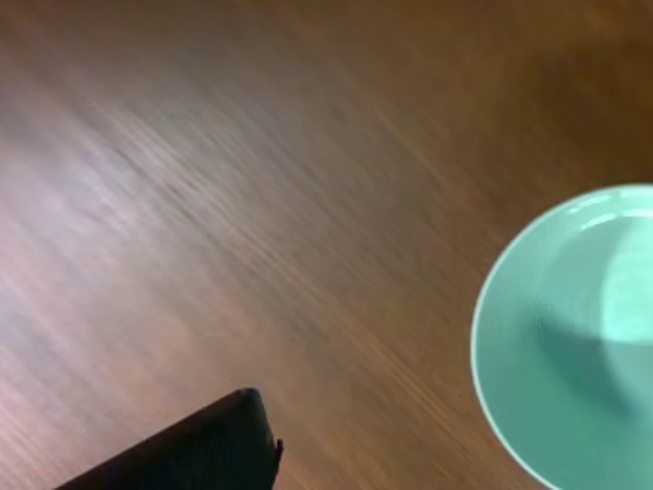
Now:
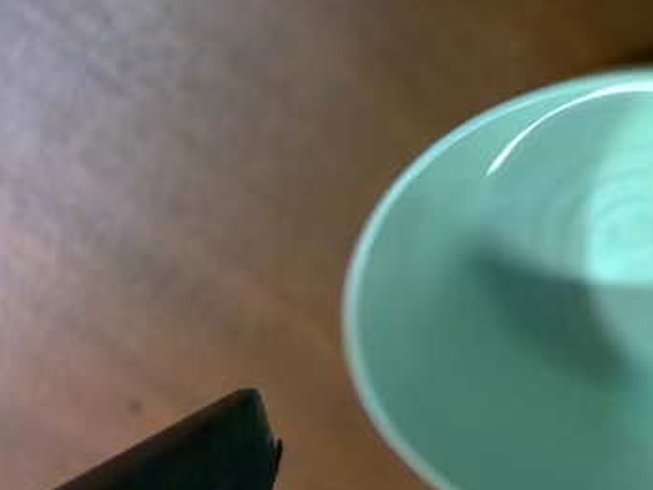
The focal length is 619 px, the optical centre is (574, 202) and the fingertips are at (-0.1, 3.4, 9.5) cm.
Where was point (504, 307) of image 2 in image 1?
[550, 358]
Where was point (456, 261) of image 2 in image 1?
[523, 322]
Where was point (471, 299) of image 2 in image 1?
[530, 349]
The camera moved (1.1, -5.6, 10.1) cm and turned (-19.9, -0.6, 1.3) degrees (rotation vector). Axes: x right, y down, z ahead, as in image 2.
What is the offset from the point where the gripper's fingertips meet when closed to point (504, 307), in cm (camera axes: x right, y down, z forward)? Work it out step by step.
Match in image 1: (550, 358)
Lens distortion: small
Corrected for the turn = (550, 358) rotated by (19.9, 0.6, -1.3) degrees = (558, 140)
Disparity in y = 140 − 307 = -167 px
Pixels from centre = 140 − 202 = -62 px
Depth = (focal length × move down − pixels from centre × move ahead) ÷ disparity = (619 × (-5.6) − (-62) × 10.1) ÷ (-167) = (-3466.4 − (-626.2)) ÷ (-167) = -2840.2 ÷ (-167) = 17.0 cm
Right of the camera = (x − centre x) × depth ÷ focal length = (504 − 574) × 17.0 ÷ 619 = -1.9 cm
Down from the camera = (y − centre y) × depth ÷ focal length = (307 − 202) × 17.0 ÷ 619 = 2.9 cm
From the fingertips = (right, down, depth) − fingertips = (-1.9, 2.9, 17.0) − (-0.1, 3.4, 9.5) = (-1.8, -0.5, 7.5) cm
Between the fingers? no
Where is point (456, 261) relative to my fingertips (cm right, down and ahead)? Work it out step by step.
Match in image 1: (523, 322)
Lens distortion: small
Corrected for the turn = (523, 322) rotated by (19.9, 0.6, -1.3) degrees = (530, 106)
Disparity in y = 106 − 261 = -155 px
Pixels from centre = 106 − 202 = -96 px
Depth = (focal length × move down − pixels from centre × move ahead) ÷ disparity = (619 × (-5.6) − (-96) × 10.1) ÷ (-155) = (-3466.4 − (-969.6)) ÷ (-155) = -2496.8 ÷ (-155) = 16.1 cm
Right of the camera = (x − centre x) × depth ÷ focal length = (456 − 574) × 16.1 ÷ 619 = -3.1 cm
Down from the camera = (y − centre y) × depth ÷ focal length = (261 − 202) × 16.1 ÷ 619 = 1.5 cm
From the fingertips = (right, down, depth) − fingertips = (-3.1, 1.5, 16.1) − (-0.1, 3.4, 9.5) = (-3.0, -1.9, 6.6) cm
Between the fingers? no
